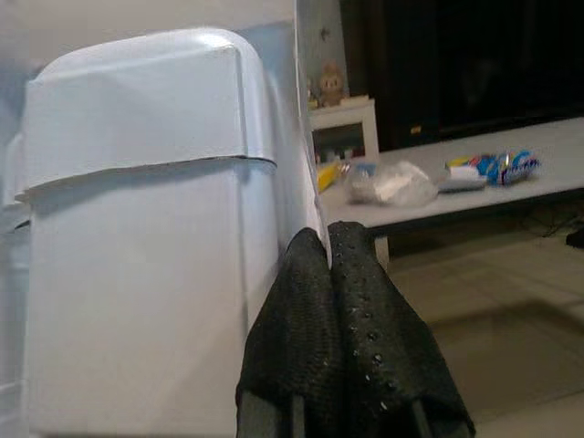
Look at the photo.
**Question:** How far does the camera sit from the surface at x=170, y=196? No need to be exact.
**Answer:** 86 mm or so.

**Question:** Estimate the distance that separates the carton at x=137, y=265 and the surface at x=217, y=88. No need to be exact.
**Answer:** ~45 mm

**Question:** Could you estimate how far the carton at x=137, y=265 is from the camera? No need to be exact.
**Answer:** Maybe 85 mm.

